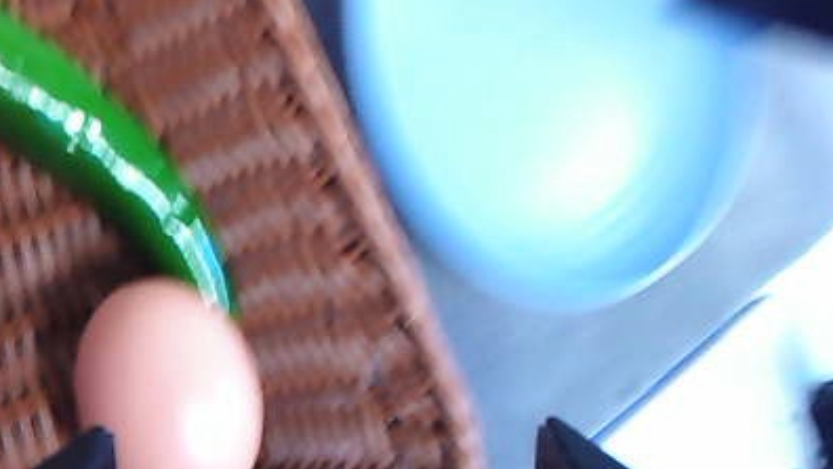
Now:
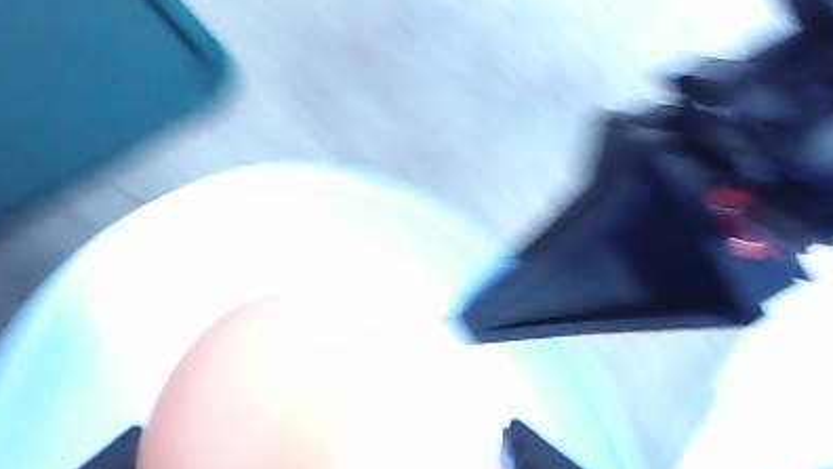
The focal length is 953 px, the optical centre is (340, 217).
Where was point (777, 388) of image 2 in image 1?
[815, 294]
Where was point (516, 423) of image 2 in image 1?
moved
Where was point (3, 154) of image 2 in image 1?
out of view
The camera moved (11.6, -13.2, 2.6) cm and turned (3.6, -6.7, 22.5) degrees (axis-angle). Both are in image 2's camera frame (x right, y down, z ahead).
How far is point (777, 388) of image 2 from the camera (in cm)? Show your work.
Same point in image 1: (815, 294)
Lens distortion: small
Corrected for the turn = (815, 294) rotated by (-3.6, 6.7, -22.5) degrees = (966, 136)
Parallax in y = 136 - 388 = -252 px
Pixels from centre = 136 - 217 = -81 px
Depth = (focal length * move down - pixels from centre * move ahead) / parallax = (953 * (-13.2) - (-81) * 2.6) / (-252) = (-12579.6 - (-210.6)) / (-252) = -12369 / (-252) = 49.1 cm
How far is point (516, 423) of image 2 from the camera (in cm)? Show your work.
Same point in image 1: it moved, so can't triangulate
Depth by eye: about 13.0 cm
